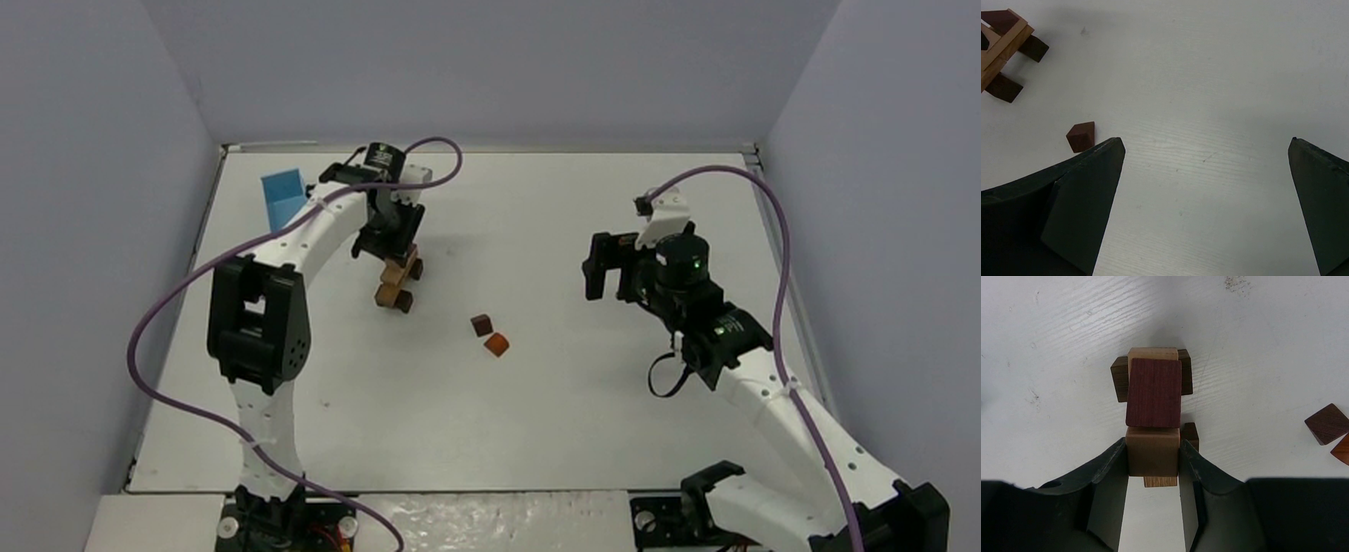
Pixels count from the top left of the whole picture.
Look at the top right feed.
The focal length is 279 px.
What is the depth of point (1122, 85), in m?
0.392
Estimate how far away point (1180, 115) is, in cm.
36.9
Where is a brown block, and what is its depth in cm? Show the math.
Position in the image: (1080, 137)
Edge pixels: (1067, 140), (1094, 135)
Apparent size = √((1094 - 1067)² + (140 - 135)²) = 27 px
True size ≈ 3.4 cm
Distance = focal length · true size / apparent size = 279 · 3.4 / 27 = 35.1 cm
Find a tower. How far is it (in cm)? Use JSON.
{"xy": [1005, 51], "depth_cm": 38.2}
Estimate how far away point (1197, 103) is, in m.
0.371
